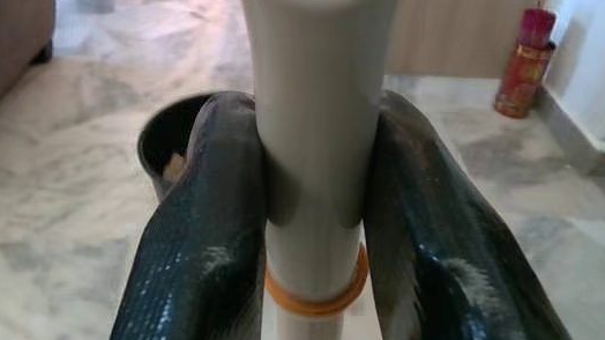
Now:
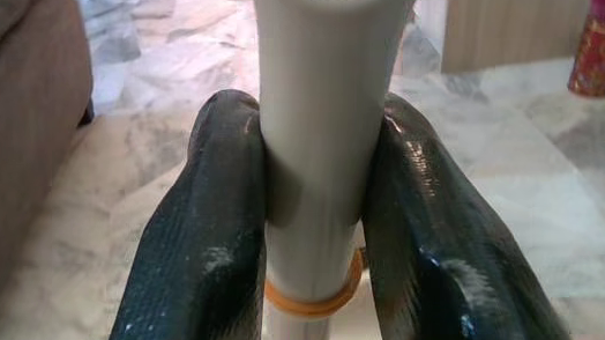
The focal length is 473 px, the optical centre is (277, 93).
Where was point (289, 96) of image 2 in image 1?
moved
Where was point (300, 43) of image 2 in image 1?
moved
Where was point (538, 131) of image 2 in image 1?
[450, 137]
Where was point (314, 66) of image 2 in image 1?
moved
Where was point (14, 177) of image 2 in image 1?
out of view
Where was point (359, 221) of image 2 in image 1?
on the gripper
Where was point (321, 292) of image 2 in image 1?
on the gripper
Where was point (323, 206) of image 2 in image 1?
on the gripper
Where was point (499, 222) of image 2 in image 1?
on the gripper
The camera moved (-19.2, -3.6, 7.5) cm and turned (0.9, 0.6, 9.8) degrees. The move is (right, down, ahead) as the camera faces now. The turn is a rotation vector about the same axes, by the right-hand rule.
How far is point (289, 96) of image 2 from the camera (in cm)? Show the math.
Match in image 1: it moved, so can't triangulate
Depth ≈ 7.0 cm
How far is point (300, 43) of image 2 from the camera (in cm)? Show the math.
Match in image 1: it moved, so can't triangulate
Depth ≈ 6.4 cm
